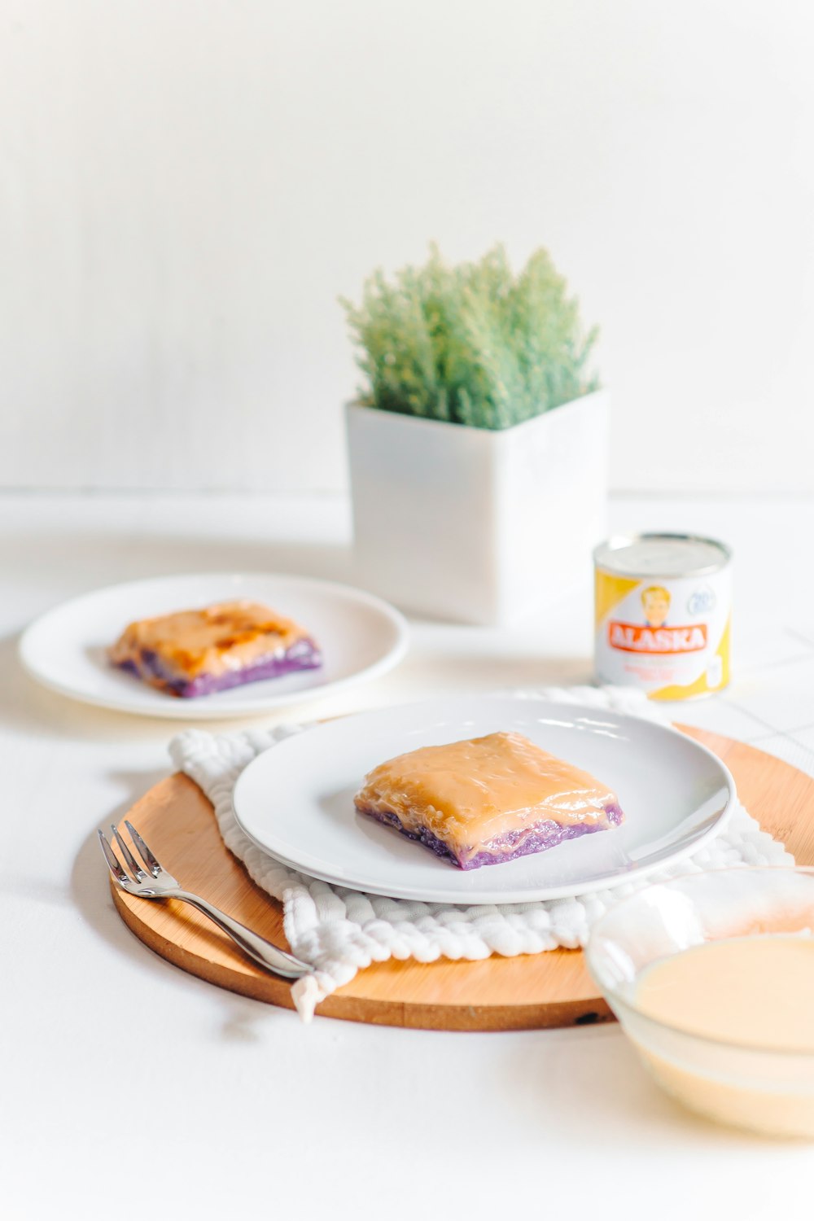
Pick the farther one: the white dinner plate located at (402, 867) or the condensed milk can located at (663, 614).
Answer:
The condensed milk can.
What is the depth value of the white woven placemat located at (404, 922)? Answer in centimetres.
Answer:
85.3 cm.
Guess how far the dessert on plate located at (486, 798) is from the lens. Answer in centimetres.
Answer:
88.0 cm.
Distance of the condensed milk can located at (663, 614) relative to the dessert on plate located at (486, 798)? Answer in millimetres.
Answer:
242 mm.
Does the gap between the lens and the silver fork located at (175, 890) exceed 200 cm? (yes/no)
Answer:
No.
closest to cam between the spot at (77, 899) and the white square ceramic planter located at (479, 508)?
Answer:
The spot at (77, 899).
